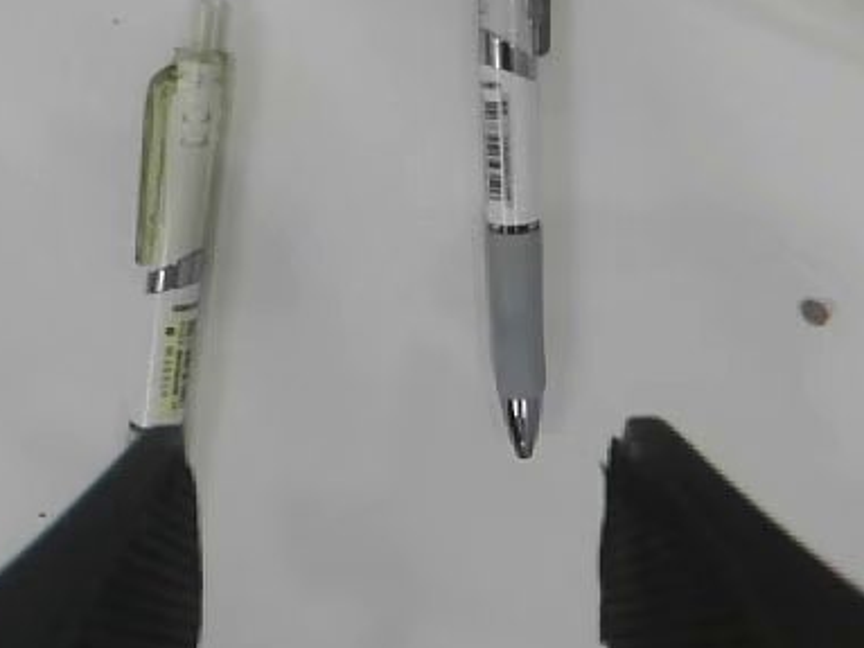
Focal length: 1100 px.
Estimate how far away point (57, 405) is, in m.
0.253
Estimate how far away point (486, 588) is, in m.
0.266
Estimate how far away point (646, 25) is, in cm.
23.1
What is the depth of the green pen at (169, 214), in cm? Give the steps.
Real size ≈ 1.7 cm
Edge pixels: (139, 212), (216, 218)
Size in the image = √((216 - 139)² + (218 - 212)²) = 77 px
Distance from the camera = focal length × real size / size in the image = 1100 × 1.7 / 77 = 24.3 cm
